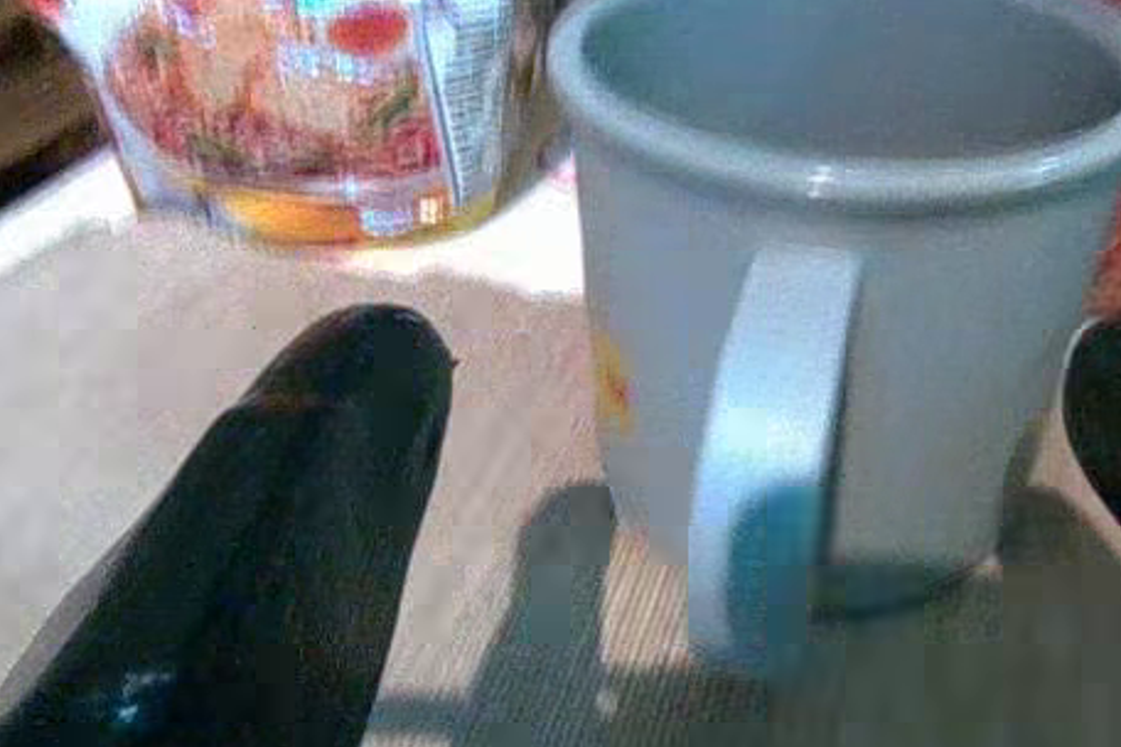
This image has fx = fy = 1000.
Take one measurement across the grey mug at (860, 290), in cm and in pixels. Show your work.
Actual size ≈ 6.6 cm
Edge pixels: (593, 328), (1097, 258)
Size in pixels = √((1097 − 593)² + (328 − 258)²) = 509 px
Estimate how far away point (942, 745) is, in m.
0.13
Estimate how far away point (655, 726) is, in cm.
13.3
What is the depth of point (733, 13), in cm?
15.8
